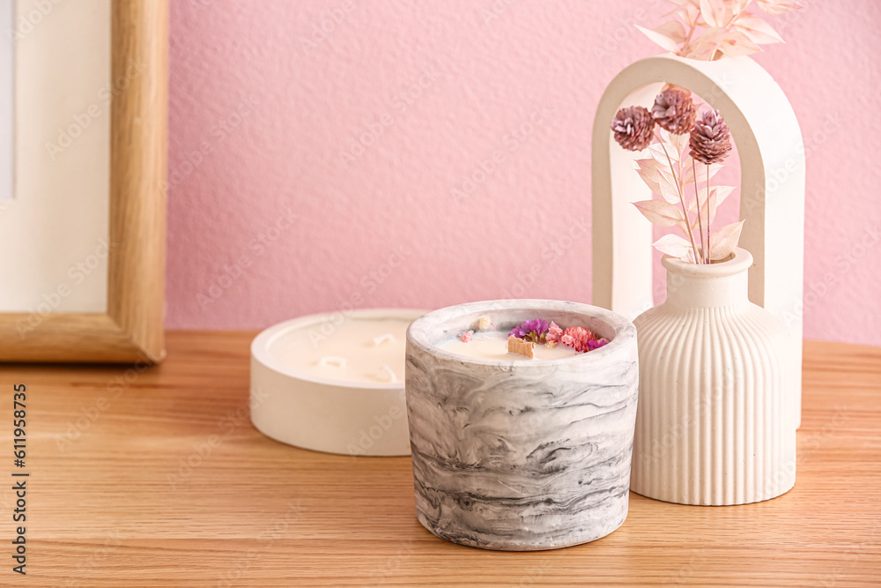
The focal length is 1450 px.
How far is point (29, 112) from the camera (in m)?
0.816
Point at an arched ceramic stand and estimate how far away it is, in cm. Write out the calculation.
Pixel: (758, 189)
Edge pixels: (669, 54), (795, 421)
Size in pixels = √((795 - 669)² + (421 - 54)²) = 388 px
Physical size ≈ 18.7 cm
Depth = focal length · physical size / size in pixels = 1450 · 18.7 / 388 = 69.9 cm
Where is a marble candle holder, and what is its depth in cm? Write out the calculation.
Pixel: (521, 430)
Edge pixels: (521, 300), (521, 550)
Size in pixels = 550 - 300 = 250 px
Physical size ≈ 10.7 cm
Depth = focal length · physical size / size in pixels = 1450 · 10.7 / 250 = 62.1 cm
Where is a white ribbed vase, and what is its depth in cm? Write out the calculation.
Pixel: (714, 392)
Edge pixels: (708, 265), (717, 503)
Size in pixels = √((717 - 708)² + (503 - 265)²) = 238 px
Physical size ≈ 10.8 cm
Depth = focal length · physical size / size in pixels = 1450 · 10.8 / 238 = 65.8 cm
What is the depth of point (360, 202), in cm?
90.4
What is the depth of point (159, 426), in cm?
75.9
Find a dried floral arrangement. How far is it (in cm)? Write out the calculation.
Pixel: (678, 171)
Edge pixels: (659, 93), (707, 263)
Size in pixels = √((707 - 659)² + (263 - 93)²) = 177 px
Physical size ≈ 8.1 cm
Depth = focal length · physical size / size in pixels = 1450 · 8.1 / 177 = 66.4 cm
